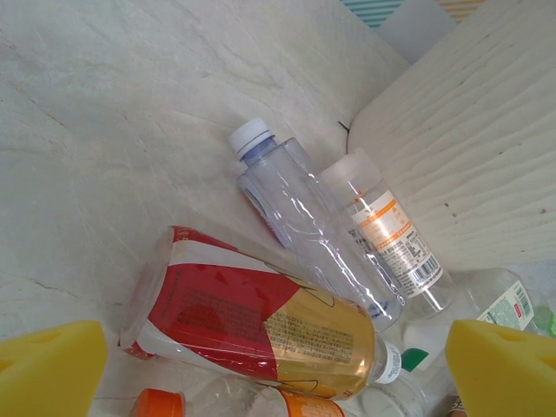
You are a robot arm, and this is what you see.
Between the surface at (199, 90) and the red-gold bottle at (261, 317), the nearer to the camera turns out to be the red-gold bottle at (261, 317).
The picture puts the surface at (289, 126) at a depth of 13 inches.
Of the surface at (324, 281) and the surface at (33, 363), the one farther from the camera is the surface at (324, 281).
